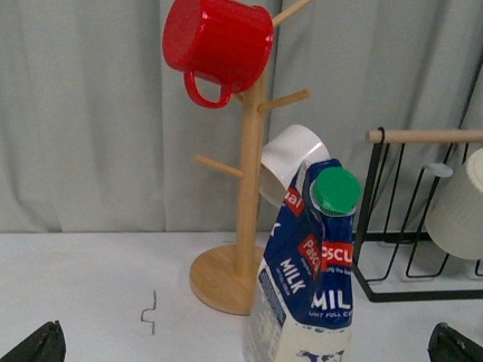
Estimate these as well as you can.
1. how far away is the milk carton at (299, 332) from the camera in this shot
I'd say 31.0cm.
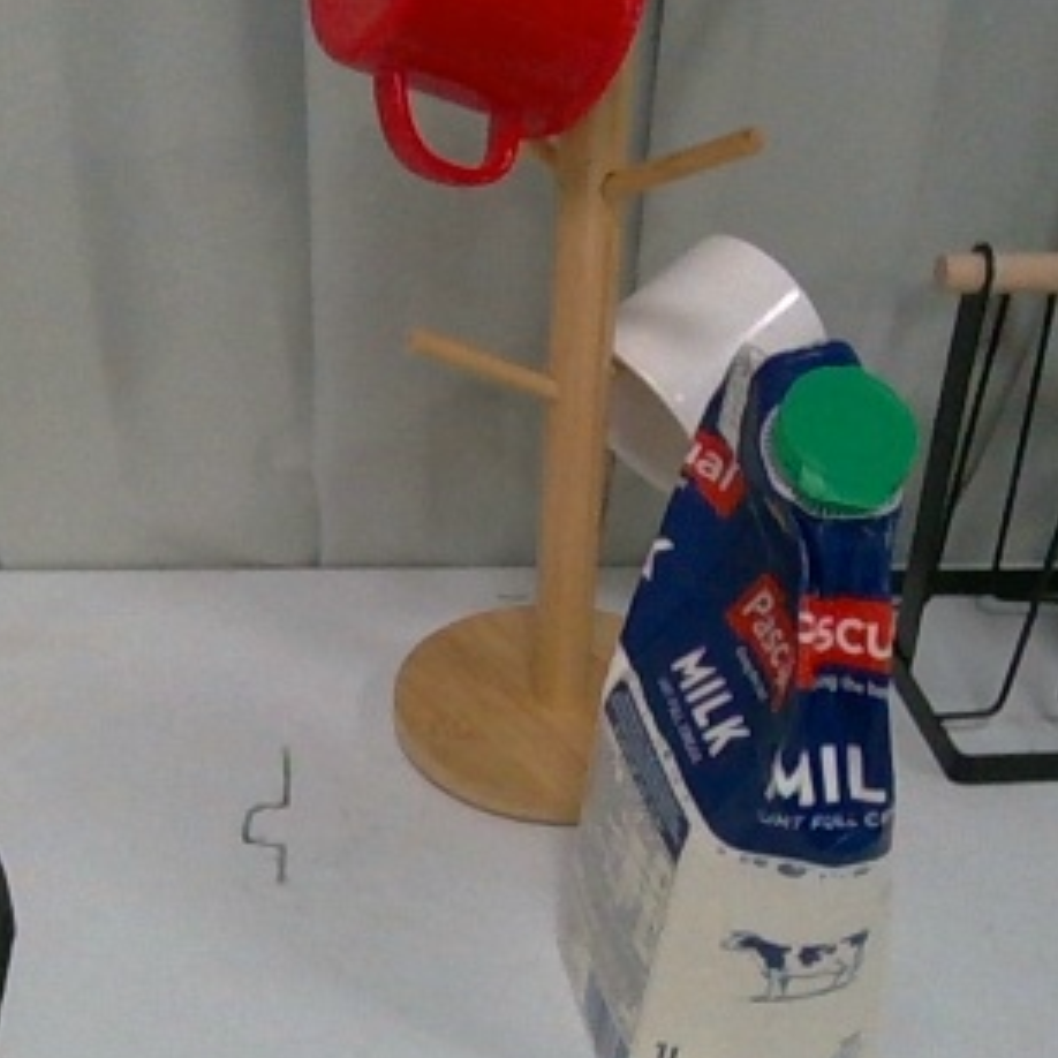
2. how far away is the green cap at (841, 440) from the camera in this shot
I'd say 27.9cm.
